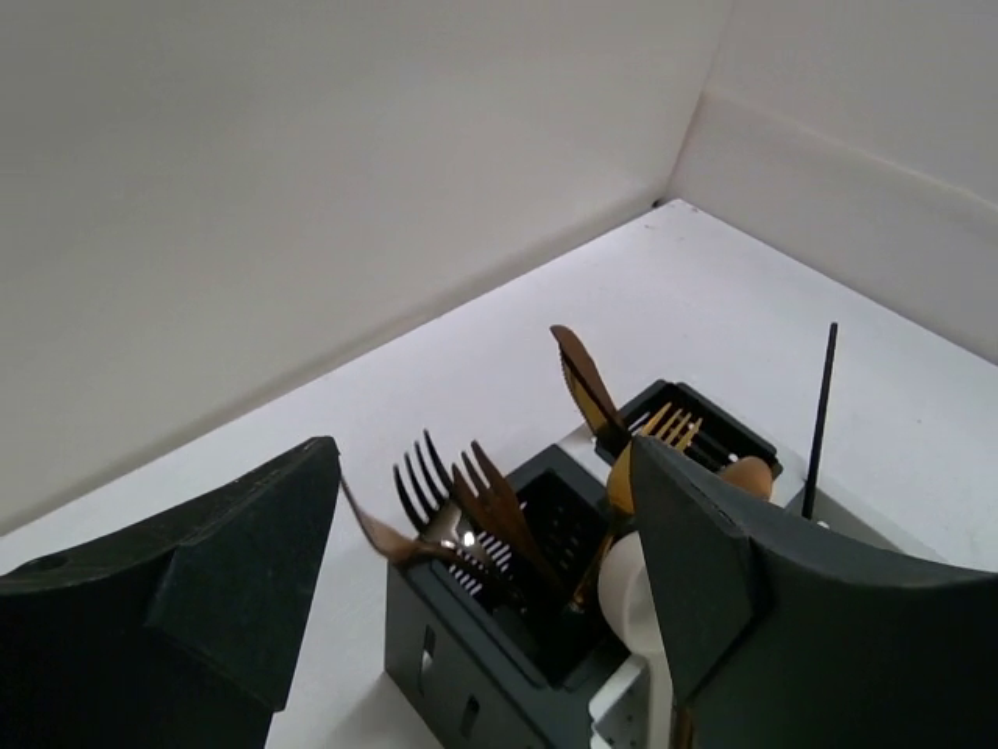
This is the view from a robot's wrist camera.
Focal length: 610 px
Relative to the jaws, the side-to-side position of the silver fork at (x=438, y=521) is 0.9 inches left.
